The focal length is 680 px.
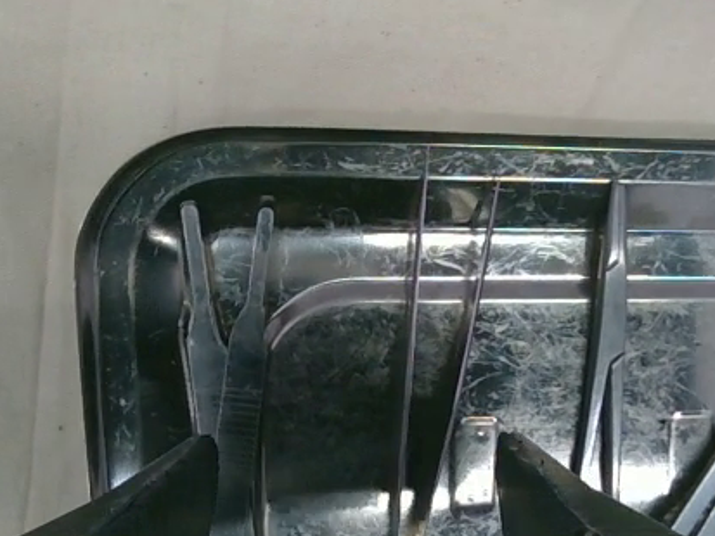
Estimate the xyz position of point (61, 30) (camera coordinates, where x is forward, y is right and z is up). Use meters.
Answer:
(0.158, -0.066, 0.053)

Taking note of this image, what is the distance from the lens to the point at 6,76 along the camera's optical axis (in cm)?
15.8

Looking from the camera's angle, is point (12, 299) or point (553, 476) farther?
point (12, 299)

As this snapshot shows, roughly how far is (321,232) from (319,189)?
10mm

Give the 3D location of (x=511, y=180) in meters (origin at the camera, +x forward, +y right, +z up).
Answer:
(0.165, 0.038, 0.021)

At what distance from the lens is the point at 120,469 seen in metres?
0.16

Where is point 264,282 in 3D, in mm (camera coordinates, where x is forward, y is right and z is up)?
(163, -22, -4)

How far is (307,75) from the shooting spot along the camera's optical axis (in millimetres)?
163

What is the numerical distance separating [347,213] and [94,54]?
2.62 inches

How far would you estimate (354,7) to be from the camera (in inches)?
6.41

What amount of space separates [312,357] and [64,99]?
0.266ft

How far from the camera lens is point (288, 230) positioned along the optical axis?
0.535 ft

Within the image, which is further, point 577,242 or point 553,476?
point 577,242

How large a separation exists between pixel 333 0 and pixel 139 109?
2.01 inches

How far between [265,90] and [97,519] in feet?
0.34

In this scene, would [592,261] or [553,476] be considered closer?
[553,476]

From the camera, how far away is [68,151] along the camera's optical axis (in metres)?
0.16

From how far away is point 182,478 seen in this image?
0.12 metres

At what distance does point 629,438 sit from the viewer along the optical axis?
0.17m

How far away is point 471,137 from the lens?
16.2cm

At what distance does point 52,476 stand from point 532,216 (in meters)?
0.13
